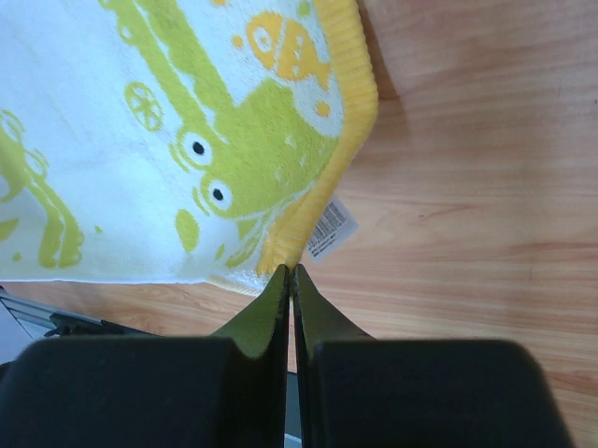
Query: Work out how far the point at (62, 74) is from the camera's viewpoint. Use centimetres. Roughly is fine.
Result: I'd estimate 26 centimetres.
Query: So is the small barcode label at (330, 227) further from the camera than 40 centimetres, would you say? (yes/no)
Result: no
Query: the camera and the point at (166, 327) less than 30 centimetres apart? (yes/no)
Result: no
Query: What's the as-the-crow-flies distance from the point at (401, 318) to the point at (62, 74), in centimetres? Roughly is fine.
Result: 30 centimetres or so.
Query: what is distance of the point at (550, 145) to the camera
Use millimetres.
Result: That's 152 millimetres.
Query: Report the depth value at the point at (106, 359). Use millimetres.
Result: The camera is 33 millimetres from the point at (106, 359).
